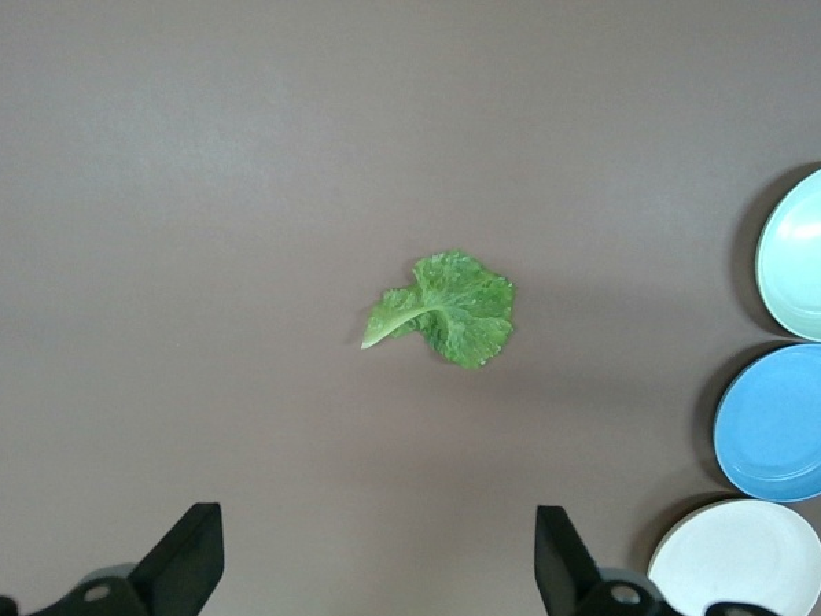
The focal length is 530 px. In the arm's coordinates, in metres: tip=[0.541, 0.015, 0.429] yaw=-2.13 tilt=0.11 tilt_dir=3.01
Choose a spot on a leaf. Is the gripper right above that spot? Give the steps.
Leaf: at (457, 305)
Spot straight below the gripper: (385, 321)
Gap right in the image ≈ 0.079 m
Gap up in the image ≈ 0.017 m
Image right, in the arm's axes = (cos(yaw), sin(yaw)) = (cos(-2.13), sin(-2.13)) = (-0.531, -0.848)
Image up, in the arm's axes = (-sin(yaw), cos(yaw)) = (0.848, -0.531)
Move = gap right * image right + gap up * image up = 0.079 * (-0.531, -0.848) + 0.017 * (0.848, -0.531) = (-0.028, -0.076) m
Target = tip + move = (0.541, 0.015) + (-0.028, -0.076) = (0.513, -0.061) m
Length of the move = sqrt((-0.028)^2 + (-0.076)^2) = 0.081 m
Lined up (within 0.02 m)? 0.081 >= 0.02, so no
